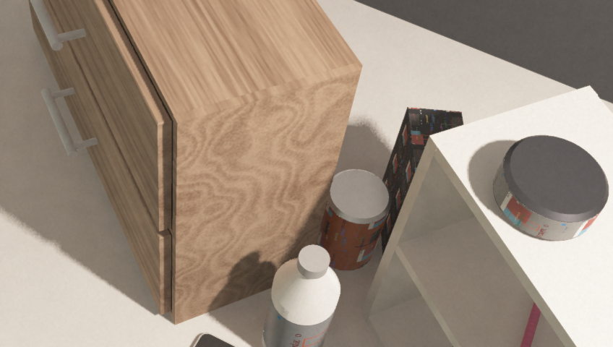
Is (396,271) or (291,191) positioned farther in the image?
(396,271)

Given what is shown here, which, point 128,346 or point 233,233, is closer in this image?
point 233,233

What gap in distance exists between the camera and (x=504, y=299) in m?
0.796

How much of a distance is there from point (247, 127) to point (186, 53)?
3.13 inches

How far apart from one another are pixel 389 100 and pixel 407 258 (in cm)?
40.0

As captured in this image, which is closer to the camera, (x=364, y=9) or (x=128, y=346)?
(x=128, y=346)

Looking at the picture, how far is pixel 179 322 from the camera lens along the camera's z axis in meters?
0.917

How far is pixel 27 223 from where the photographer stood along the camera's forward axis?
3.177 ft

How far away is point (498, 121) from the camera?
72.2 cm

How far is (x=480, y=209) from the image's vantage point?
0.664m

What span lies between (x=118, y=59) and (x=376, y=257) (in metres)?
0.430

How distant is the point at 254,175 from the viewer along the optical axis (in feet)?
2.475

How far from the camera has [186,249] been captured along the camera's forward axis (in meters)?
0.800

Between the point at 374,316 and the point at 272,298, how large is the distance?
163 millimetres

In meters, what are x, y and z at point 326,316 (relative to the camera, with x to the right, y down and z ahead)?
(0.020, 0.142, 0.821)

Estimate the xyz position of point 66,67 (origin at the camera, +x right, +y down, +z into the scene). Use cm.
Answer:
(-28.2, -12.5, 97.8)

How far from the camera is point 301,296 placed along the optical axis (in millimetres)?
797
